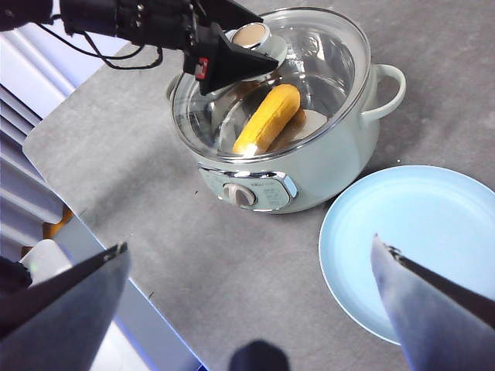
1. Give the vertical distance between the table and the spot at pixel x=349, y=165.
Approx. 63 millimeters
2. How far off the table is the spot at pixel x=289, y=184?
Approx. 92 millimeters
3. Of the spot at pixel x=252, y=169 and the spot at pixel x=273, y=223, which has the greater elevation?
The spot at pixel x=252, y=169
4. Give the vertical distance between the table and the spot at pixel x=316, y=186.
Approx. 64 millimeters
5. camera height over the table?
Approx. 403 millimeters
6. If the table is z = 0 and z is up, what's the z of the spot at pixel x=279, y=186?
Approx. 95 millimeters
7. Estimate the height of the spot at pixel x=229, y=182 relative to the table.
Approx. 104 millimeters
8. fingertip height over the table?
Approx. 283 millimeters
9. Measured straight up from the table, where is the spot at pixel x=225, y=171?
Approx. 118 millimeters
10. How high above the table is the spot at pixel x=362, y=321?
Approx. 16 millimeters
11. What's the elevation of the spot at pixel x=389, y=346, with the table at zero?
Approx. 0 millimeters
